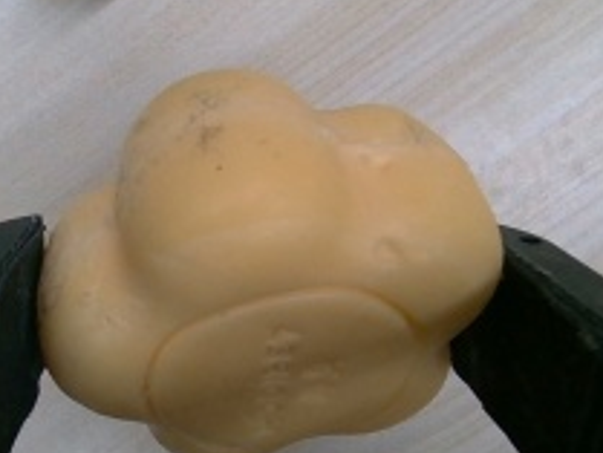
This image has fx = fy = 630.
[request] depth of point (431, 272)
Give it in cm. Digits only.
[reply] 8.2
[request] Let me know the depth of point (7, 390). Give it in cm. Digits only.
[reply] 7.5
[request] Estimate how far from the lens the lumpy orange soap at (266, 269) is. Give it in cm. Digits only. Not visible? Then just say 'absent'.
[reply] 7.3
